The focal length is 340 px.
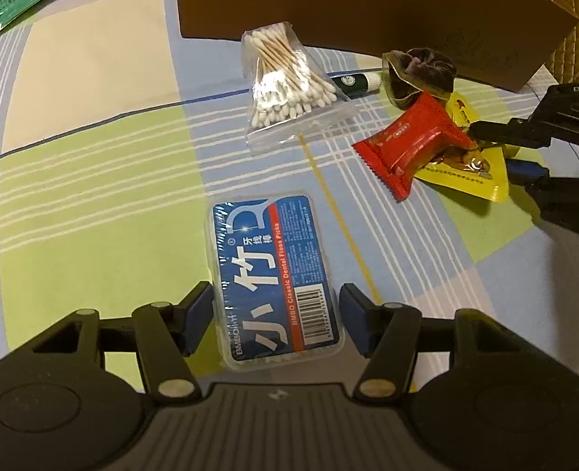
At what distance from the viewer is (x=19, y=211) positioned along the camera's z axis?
6.68 inches

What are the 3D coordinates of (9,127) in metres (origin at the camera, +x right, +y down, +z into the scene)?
(-0.212, -0.077, 0.186)

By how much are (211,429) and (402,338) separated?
0.052 metres

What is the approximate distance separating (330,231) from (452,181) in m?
0.088

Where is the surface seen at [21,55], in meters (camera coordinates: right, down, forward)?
(-0.245, -0.158, 0.208)

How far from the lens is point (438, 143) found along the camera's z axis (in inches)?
7.59

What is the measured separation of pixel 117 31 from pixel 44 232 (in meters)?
0.186

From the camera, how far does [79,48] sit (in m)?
0.219

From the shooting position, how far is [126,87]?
21.3 cm

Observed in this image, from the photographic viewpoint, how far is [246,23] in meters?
0.225

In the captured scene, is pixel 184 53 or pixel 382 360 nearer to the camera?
pixel 382 360

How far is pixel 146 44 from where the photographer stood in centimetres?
22.8

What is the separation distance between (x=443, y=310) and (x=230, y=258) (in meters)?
0.129

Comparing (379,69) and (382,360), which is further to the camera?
(379,69)

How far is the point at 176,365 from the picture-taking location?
7.0 centimetres

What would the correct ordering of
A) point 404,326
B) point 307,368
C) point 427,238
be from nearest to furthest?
1. point 404,326
2. point 307,368
3. point 427,238

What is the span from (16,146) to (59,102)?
4.7 centimetres

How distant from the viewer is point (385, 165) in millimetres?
211

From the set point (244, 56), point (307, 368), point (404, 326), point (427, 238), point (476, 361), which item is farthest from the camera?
point (244, 56)

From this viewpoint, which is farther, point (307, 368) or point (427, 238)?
point (427, 238)

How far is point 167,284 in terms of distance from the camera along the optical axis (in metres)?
0.173

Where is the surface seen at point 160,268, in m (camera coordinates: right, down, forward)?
(-0.069, 0.019, 0.176)

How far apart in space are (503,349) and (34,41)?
1.273 feet
